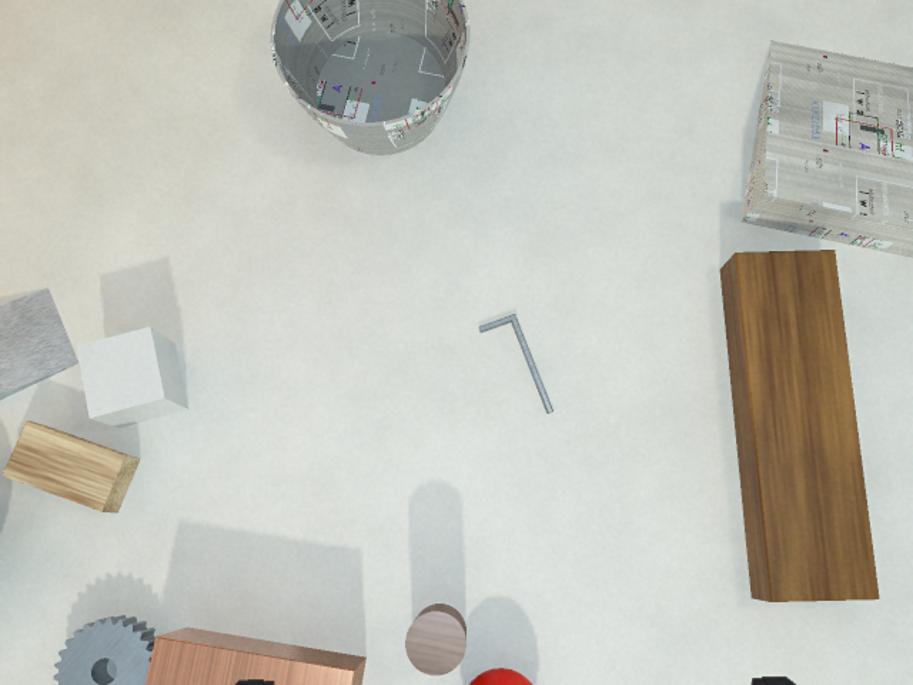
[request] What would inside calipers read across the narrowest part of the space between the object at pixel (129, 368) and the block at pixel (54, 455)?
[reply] Approximately 1.2cm.
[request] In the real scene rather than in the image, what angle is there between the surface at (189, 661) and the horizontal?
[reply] Approximately 0°.
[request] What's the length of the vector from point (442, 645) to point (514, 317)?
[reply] Approximately 17.7cm.
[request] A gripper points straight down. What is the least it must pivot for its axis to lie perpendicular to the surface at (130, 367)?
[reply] Approximately 0°.
